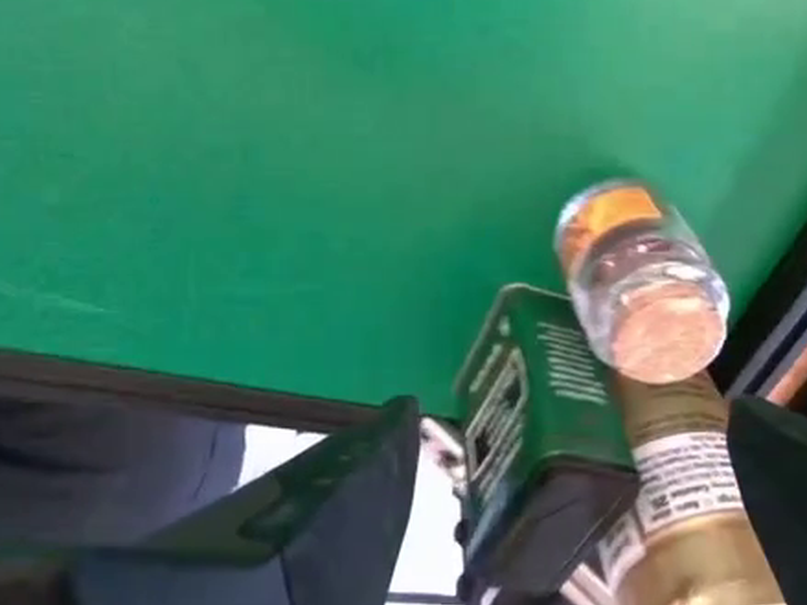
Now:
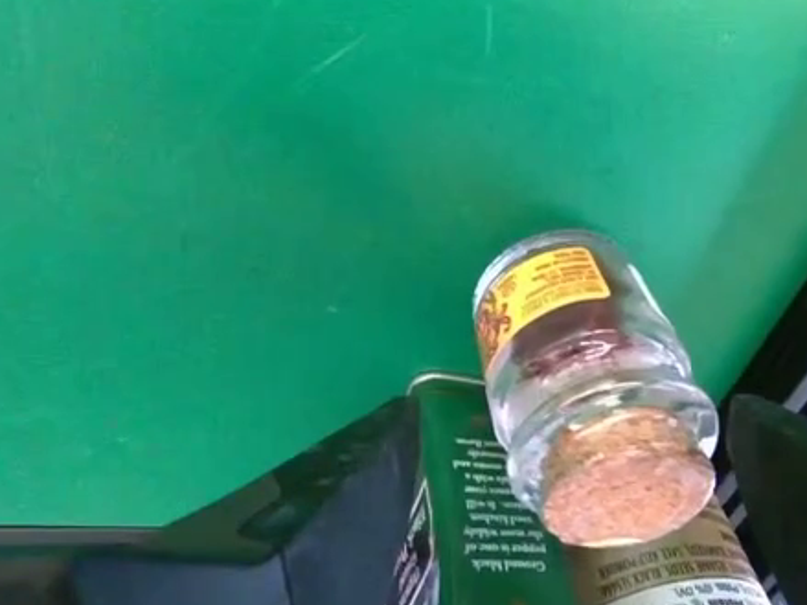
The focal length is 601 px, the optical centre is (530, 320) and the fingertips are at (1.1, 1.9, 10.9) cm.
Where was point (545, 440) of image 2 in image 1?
[618, 297]
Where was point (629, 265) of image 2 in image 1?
[669, 205]
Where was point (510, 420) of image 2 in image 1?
[591, 289]
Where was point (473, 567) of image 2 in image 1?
[554, 394]
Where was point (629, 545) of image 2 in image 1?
[663, 387]
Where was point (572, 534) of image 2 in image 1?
[628, 366]
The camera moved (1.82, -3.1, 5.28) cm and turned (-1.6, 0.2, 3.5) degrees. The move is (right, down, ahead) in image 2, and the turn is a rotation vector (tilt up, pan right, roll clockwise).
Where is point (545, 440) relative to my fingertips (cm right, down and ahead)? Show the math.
Same point in image 1: (618, 297)
Lens distortion: small
Without the rotation = (618, 297) rotated by (1.6, -0.2, -3.5) degrees = (614, 275)
Shift in y = 275 − 440 = -165 px
Pixels from centre = 275 − 320 = -45 px
Depth = (focal length × move down − pixels from centre × move ahead) / shift = (601 × (-3.1) − (-45) × 5.28) / (-165) = (-1863.1 − (-237.6)) / (-165) = -1625.5 / (-165) = 9.9 cm
Right of the camera = (x − centre x) × depth / focal length = (545 − 530) × 9.9 / 601 = 0.2 cm
Down from the camera = (y − centre y) × depth / focal length = (440 − 320) × 9.9 / 601 = 2.0 cm
Offset = (right, down, depth) − fingertips = (0.2, 2.0, 9.9) − (1.1, 1.9, 10.9) = (-0.9, 0.1, -1.0) cm
Between the fingers? yes
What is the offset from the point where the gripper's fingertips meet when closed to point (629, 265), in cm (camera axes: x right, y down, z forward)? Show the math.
Same point in image 1: (669, 205)
Lens distortion: small
Without the rotation = (669, 205) rotated by (1.6, -0.2, -3.5) degrees = (660, 179)
Shift in y = 179 − 265 = -86 px
Pixels from centre = 179 − 320 = -141 px
Depth = (focal length × move down − pixels from centre × move ahead) / shift = (601 × (-3.1) − (-141) × 5.28) / (-86) = (-1863.1 − (-744.48)) / (-86) = -1118.62 / (-86) = 13.0 cm
Right of the camera = (x − centre x) × depth / focal length = (629 − 530) × 13.0 / 601 = 2.1 cm
Down from the camera = (y − centre y) × depth / focal length = (265 − 320) × 13.0 / 601 = -1.2 cm
Offset = (right, down, depth) − fingertips = (2.1, -1.2, 13.0) − (1.1, 1.9, 10.9) = (1.0, -3.1, 2.1) cm
Between the fingers? no
